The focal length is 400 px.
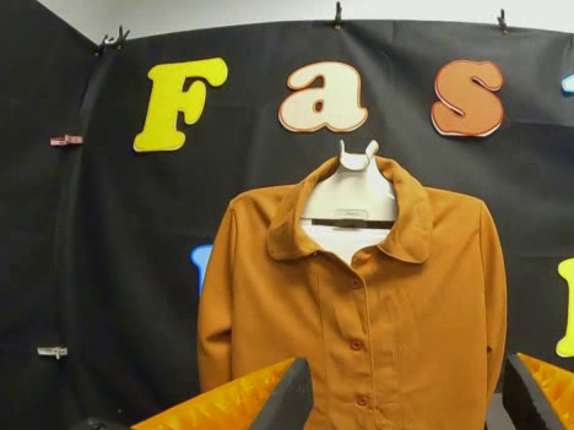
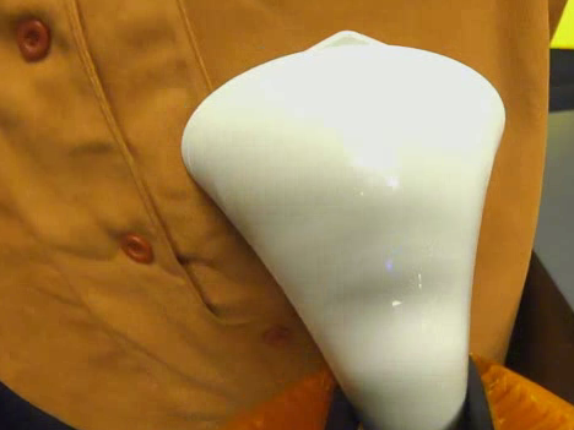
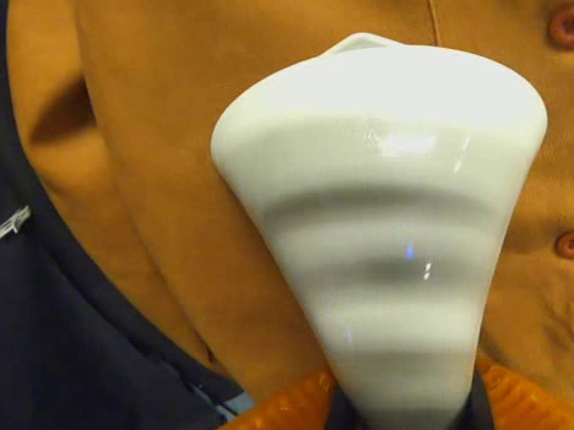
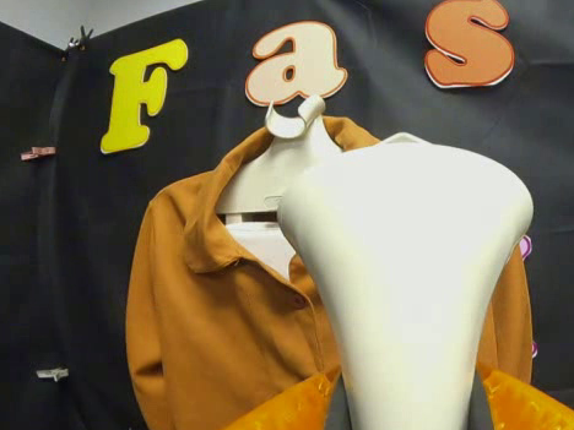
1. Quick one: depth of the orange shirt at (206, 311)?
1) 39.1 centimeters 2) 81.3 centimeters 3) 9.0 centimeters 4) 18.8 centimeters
1
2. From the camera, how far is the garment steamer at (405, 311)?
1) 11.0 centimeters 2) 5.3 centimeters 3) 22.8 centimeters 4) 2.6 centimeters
1
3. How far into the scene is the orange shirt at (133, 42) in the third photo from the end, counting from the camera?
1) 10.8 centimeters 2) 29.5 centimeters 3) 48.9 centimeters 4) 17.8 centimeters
1
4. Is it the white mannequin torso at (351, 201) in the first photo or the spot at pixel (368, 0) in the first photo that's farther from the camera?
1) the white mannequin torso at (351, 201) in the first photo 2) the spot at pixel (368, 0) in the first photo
2
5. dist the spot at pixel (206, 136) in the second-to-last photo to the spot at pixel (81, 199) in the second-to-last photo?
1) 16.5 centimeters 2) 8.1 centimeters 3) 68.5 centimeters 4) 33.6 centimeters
2
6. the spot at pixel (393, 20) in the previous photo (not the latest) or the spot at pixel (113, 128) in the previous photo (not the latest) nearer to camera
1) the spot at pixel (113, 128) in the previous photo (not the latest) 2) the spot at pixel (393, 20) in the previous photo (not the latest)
2
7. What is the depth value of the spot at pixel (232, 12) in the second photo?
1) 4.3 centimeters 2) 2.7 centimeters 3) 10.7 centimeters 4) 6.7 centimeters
3
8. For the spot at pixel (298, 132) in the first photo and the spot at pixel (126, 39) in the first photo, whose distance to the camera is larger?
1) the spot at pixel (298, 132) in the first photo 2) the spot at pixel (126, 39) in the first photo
2
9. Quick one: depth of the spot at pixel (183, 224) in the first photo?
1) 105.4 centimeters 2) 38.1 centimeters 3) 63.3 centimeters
1
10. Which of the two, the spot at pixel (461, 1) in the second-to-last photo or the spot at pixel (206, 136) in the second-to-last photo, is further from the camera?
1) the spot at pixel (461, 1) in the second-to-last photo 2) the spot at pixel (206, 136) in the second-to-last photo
2
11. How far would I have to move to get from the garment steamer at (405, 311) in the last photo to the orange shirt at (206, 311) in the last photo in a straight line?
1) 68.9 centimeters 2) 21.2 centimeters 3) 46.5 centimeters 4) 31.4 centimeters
4
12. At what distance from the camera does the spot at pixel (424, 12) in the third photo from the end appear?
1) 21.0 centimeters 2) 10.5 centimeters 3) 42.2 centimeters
2
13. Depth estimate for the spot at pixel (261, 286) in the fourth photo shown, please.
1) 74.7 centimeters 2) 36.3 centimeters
2
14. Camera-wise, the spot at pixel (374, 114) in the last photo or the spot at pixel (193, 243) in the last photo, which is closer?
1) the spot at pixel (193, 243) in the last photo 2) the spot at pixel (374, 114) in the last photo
1
